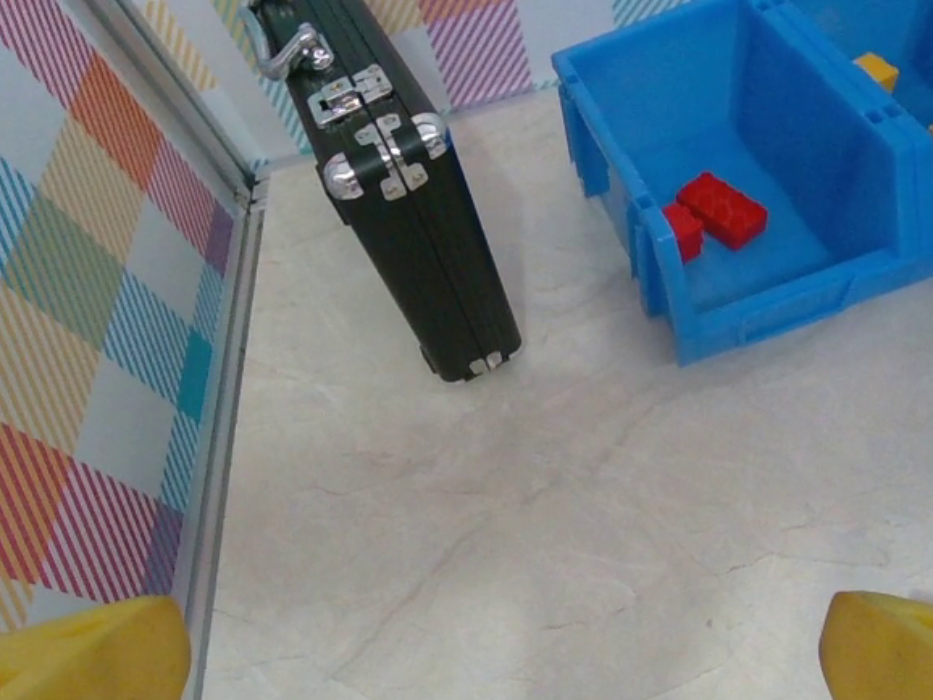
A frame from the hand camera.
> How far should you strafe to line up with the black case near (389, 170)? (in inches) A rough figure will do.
2 inches left
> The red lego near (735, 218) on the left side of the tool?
no
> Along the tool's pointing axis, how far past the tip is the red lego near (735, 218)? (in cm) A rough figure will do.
~41 centimeters
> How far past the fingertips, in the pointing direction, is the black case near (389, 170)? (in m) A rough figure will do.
~0.25 meters
